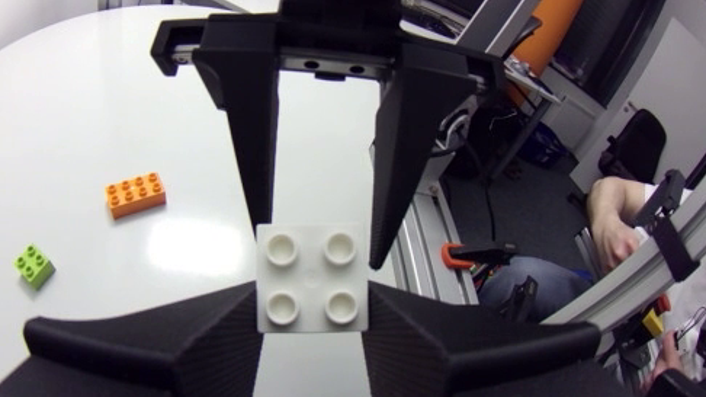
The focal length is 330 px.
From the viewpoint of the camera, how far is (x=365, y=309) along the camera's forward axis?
94mm

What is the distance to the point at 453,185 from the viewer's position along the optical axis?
1.789 meters

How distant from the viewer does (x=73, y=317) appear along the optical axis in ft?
0.642

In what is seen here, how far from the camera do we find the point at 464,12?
1.767 meters

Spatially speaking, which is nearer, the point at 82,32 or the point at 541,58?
the point at 82,32

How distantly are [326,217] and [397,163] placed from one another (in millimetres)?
274

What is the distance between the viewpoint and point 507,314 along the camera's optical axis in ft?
1.035

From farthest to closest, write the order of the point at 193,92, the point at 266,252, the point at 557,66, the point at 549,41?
1. the point at 557,66
2. the point at 549,41
3. the point at 193,92
4. the point at 266,252

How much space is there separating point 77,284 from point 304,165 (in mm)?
309

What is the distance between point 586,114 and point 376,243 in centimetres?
355.3

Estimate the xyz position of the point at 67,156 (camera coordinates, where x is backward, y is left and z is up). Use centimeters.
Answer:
(-29.2, 34.8, 5.4)

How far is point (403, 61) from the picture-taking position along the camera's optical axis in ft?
0.378

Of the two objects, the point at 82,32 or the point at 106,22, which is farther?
the point at 106,22

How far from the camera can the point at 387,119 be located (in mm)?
126

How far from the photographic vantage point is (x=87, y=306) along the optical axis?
0.687ft

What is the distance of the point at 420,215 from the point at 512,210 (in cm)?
172.7

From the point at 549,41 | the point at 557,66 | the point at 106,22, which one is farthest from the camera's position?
the point at 557,66

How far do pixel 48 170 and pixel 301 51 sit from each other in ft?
1.204

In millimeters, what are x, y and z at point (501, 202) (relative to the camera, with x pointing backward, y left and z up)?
(-1863, -908, -26)

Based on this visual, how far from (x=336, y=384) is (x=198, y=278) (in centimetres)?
15.9

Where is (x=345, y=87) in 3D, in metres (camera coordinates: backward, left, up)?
(-0.623, 0.012, 0.216)

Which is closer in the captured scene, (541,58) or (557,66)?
(541,58)

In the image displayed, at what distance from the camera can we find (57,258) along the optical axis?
21.9cm
